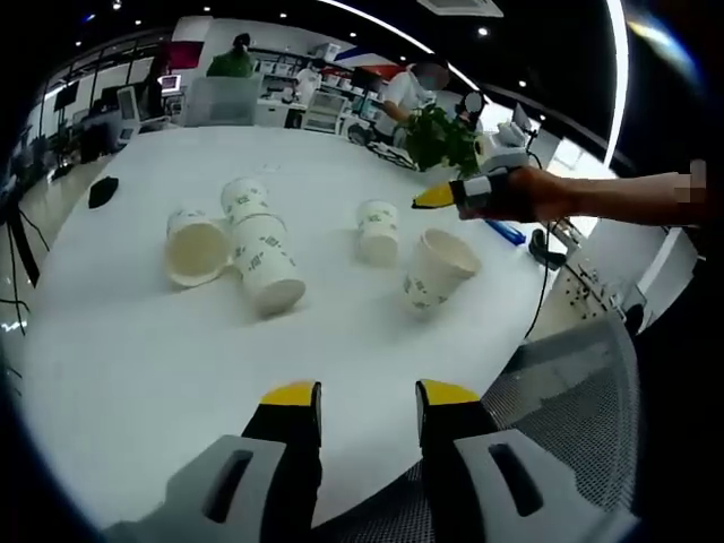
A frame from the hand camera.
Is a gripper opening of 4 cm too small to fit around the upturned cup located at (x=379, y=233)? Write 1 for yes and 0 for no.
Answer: 1
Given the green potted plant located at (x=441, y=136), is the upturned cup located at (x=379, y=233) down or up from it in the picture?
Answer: down
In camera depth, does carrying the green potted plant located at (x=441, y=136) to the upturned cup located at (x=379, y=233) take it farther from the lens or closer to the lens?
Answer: closer
